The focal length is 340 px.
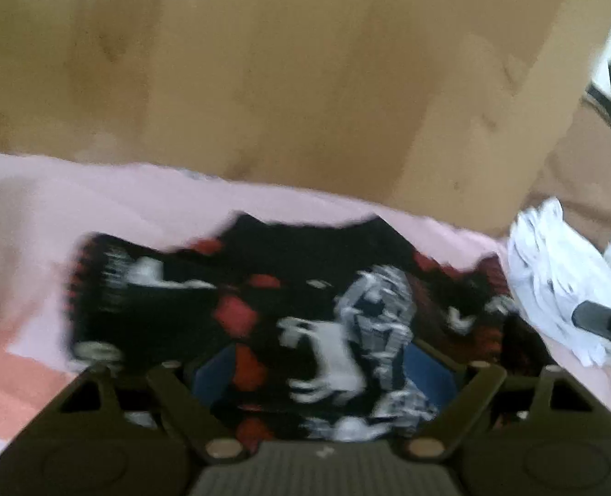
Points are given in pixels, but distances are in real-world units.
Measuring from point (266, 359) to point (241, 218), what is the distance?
5.14 inches

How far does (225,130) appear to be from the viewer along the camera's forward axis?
30.7 cm

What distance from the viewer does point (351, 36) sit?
0.256m

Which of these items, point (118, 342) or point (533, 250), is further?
point (533, 250)

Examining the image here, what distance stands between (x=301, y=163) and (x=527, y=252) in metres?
0.282

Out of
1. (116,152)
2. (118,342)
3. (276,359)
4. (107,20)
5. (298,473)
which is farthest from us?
(116,152)

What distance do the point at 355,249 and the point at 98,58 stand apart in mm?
298

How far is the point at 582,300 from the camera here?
0.961 ft

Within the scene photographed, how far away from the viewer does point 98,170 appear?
0.285m

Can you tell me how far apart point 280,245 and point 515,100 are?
0.293m

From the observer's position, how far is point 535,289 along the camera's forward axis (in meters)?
0.315

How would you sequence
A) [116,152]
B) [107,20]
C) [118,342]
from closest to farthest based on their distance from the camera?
1. [118,342]
2. [107,20]
3. [116,152]

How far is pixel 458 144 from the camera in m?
0.332

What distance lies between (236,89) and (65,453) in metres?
0.299

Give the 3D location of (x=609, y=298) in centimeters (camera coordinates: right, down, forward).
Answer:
(40.4, 6.2, 31.9)

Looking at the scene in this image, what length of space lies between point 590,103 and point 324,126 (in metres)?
0.343

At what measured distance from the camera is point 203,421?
2.64 inches

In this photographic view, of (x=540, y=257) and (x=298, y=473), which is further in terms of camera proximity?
(x=540, y=257)

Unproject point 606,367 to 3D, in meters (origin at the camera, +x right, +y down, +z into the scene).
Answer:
(0.345, 0.134, 0.262)

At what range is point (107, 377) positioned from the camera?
8.2 centimetres

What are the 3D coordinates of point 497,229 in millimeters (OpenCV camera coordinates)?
(256, -28, 410)

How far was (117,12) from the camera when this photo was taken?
0.708 ft

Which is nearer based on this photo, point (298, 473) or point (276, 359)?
point (298, 473)
